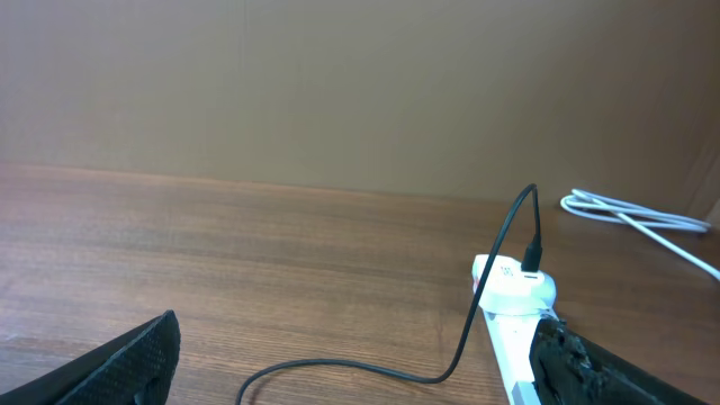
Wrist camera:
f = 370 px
**Question:** i need the depth for the spot at column 510, row 63
(in cm) Round it. Just the number.
**Answer:** 53

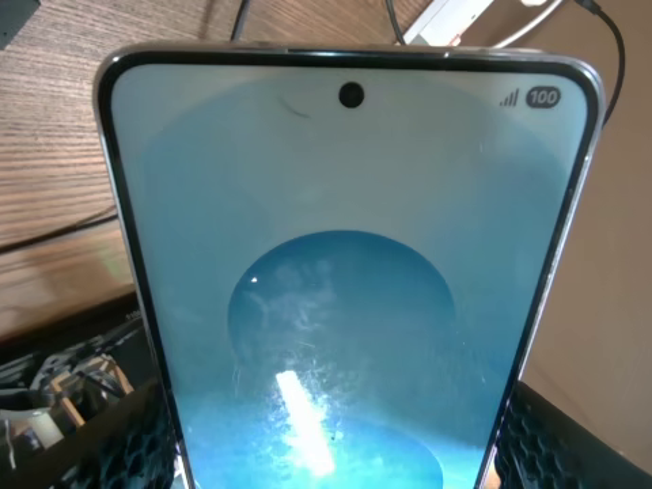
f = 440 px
**Question:** i need the depth for the spot at column 499, row 444
(in cm) Round it. Just the number.
**Answer:** 9

